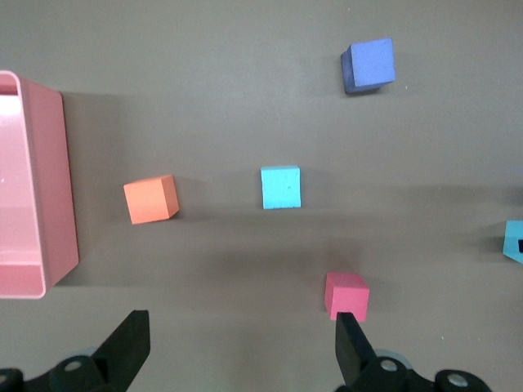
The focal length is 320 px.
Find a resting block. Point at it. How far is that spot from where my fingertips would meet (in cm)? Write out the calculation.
Where the fingertips would meet: pixel (244, 319), depth ≈ 16.4 cm
Resting block: pixel (368, 61), depth ≈ 44.5 cm
Forward = object depth − fingertip depth = 44.5 − 16.4 = 28.1 cm
Right of the fingertips ≈ 15.7 cm
Down from the fingertips ≈ -25.7 cm
Straight-line distance = √(forward² + right² + down²) = √(28.1² + 15.7² + (-25.7)²) = 41.2 cm
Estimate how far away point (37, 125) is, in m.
0.442
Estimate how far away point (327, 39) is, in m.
0.495
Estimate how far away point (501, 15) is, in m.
0.487
